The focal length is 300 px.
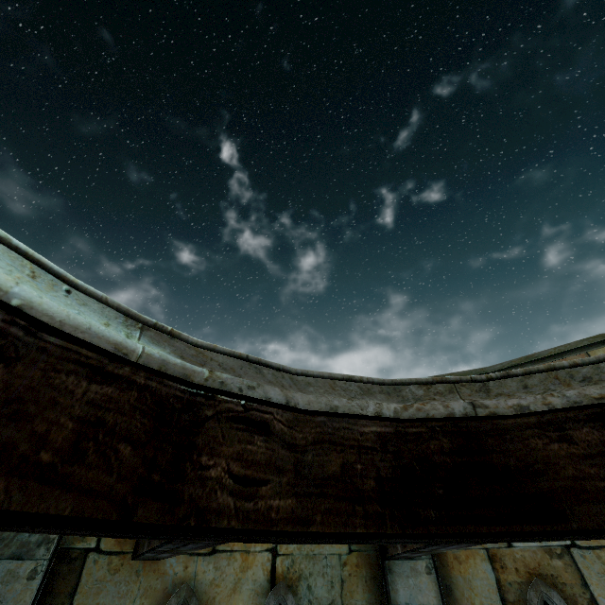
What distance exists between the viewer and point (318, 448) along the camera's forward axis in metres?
1.22

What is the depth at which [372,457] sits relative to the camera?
49.3 inches

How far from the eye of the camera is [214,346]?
1.32 metres

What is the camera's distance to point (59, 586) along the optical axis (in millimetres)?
2439

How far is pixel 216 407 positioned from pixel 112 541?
2816 mm

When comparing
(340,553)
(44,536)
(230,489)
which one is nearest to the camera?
(230,489)

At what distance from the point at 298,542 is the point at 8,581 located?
2.66 metres

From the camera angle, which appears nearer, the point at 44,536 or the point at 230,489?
the point at 230,489

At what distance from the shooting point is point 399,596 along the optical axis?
294 centimetres

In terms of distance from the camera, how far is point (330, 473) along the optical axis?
3.84 feet

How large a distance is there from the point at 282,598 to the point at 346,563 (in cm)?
72

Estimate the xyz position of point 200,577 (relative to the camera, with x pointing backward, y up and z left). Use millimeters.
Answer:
(-2904, -2637, 976)

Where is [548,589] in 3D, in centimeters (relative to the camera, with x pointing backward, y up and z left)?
(-281, -266, -229)

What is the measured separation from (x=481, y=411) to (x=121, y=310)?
1.55 metres

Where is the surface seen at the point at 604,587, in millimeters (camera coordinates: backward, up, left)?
(-2711, -2554, -2707)

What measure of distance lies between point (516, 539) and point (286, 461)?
92cm

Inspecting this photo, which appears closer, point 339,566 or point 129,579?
point 129,579

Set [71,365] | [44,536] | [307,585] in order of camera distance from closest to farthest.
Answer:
[71,365]
[44,536]
[307,585]

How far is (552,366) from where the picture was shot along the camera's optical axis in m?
1.48

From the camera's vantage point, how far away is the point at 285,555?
318 centimetres

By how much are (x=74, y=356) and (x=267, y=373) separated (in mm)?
746

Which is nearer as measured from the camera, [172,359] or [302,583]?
[172,359]

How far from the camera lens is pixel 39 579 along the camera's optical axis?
7.59 ft
